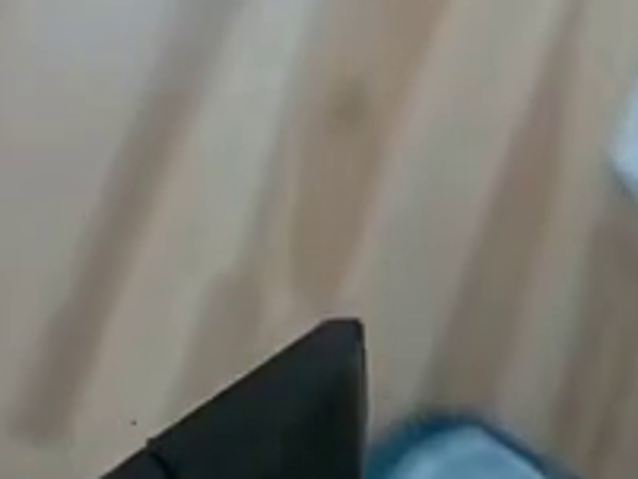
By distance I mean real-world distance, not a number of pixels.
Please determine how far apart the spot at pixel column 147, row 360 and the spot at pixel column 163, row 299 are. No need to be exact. ~2 cm.
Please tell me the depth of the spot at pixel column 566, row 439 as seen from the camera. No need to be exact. ~41 cm.
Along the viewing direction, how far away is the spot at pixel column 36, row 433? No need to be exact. ~35 cm.
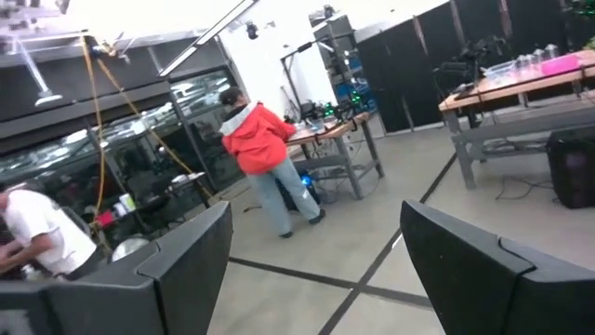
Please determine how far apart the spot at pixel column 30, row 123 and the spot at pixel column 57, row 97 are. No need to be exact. ~45 cm.
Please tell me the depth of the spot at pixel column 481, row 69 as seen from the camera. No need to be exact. ~269 cm.
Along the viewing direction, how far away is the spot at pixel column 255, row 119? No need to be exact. ~272 cm.
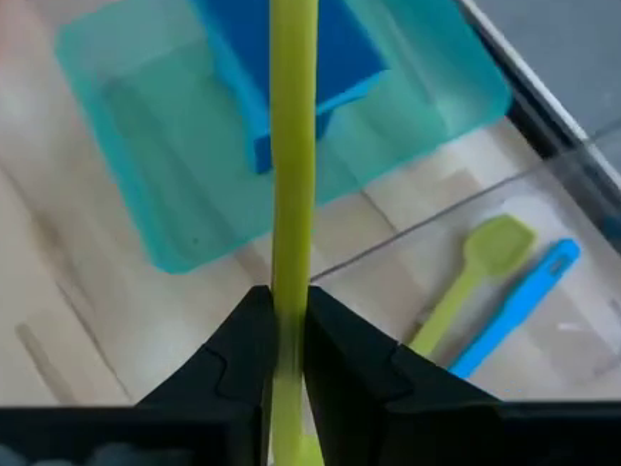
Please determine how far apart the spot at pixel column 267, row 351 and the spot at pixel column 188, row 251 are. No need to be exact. ~28 cm.
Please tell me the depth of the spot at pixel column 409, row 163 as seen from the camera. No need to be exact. ~37 cm.
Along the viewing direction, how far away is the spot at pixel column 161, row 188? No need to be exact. ~34 cm.
